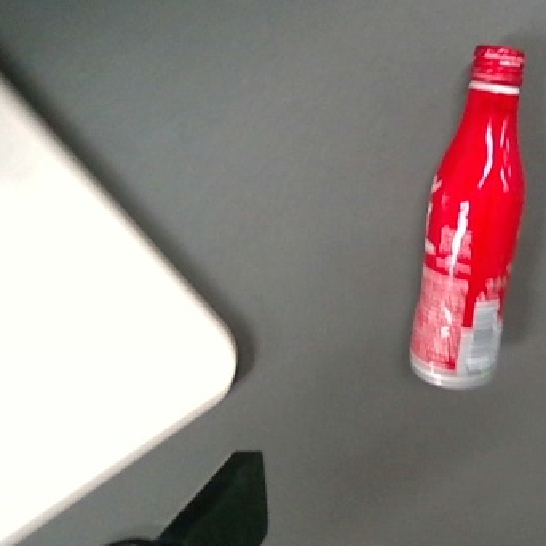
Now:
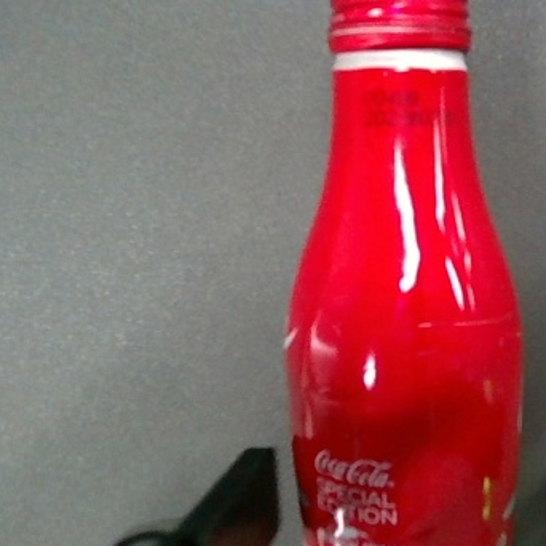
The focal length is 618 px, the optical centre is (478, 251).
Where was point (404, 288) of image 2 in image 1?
[483, 176]
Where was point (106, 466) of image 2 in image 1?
[330, 239]
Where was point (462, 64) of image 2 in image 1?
[518, 91]
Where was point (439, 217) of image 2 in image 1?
[503, 147]
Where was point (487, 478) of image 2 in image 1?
[505, 244]
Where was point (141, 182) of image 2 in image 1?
[371, 115]
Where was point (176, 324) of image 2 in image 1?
[374, 179]
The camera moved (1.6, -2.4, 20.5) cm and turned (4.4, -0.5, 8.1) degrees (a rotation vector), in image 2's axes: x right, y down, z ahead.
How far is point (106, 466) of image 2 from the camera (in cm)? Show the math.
Same point in image 1: (330, 239)
Lens distortion: small
With the camera's turn undone = (330, 239) rotated by (-4.4, 0.5, -8.1) degrees = (338, 307)
Shift in x = 338 - 106 = 232 px
Pixels from centre = 338 - 478 = -140 px
Depth = (focal length * move right - pixels from centre * move ahead) / shift = (618 * 1.6 - (-140) * 20.5) / 232 = (988.8 - (-2870)) / 232 = 3858.8 / 232 = 16.6 cm
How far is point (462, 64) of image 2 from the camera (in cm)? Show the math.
Same point in image 1: (518, 91)
Lens distortion: small
With the camera's turn undone = (518, 91) rotated by (-4.4, 0.5, -8.1) degrees = (503, 136)
Shift in y = 136 - 64 = 72 px
Pixels from centre = 136 - 251 = -115 px
Depth = (focal length * move down - pixels from centre * move ahead) / shift = (618 * (-2.4) - (-115) * 20.5) / 72 = (-1483.2 - (-2357.5)) / 72 = 874.3 / 72 = 12.1 cm
